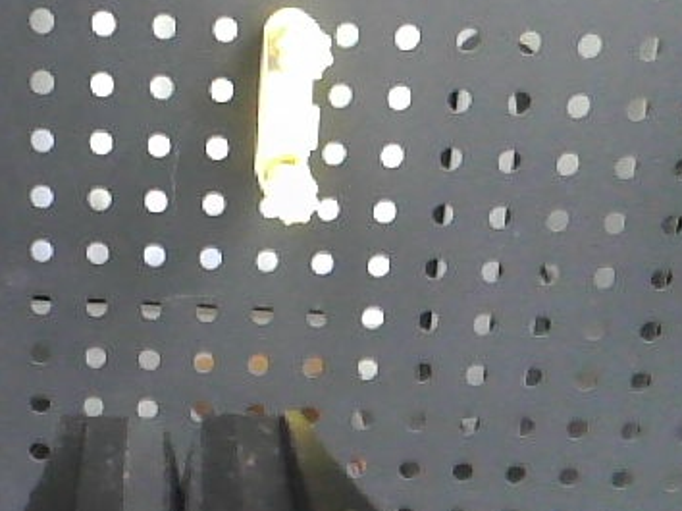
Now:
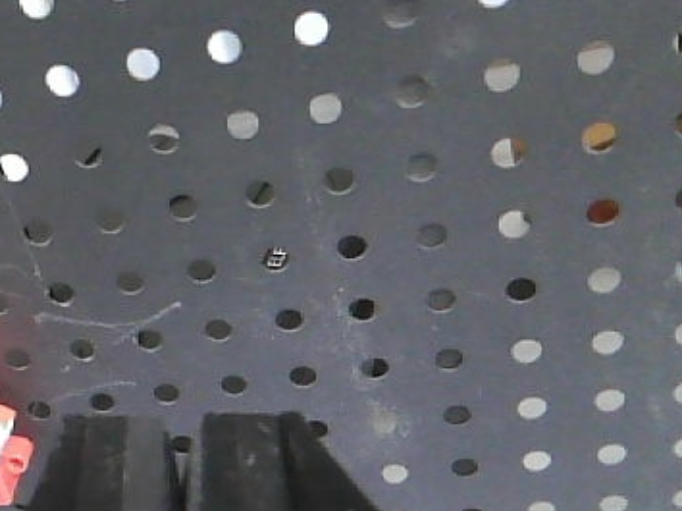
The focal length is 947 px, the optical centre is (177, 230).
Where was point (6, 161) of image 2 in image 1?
out of view
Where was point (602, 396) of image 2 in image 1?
out of view
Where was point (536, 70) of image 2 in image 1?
[63, 306]
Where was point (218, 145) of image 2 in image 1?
out of view
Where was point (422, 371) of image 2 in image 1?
out of view
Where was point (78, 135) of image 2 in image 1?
out of view
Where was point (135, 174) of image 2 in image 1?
out of view
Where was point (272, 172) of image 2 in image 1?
out of view
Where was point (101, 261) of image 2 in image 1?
out of view
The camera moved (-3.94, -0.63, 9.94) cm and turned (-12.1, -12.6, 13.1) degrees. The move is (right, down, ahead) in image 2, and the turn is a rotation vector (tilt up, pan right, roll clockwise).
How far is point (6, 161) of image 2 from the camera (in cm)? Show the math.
Same point in image 1: out of view, so can't triangulate
Estimated depth ≈ 19.6 cm
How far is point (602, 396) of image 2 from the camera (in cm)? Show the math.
Same point in image 1: out of view, so can't triangulate
Estimated depth ≈ 20.9 cm
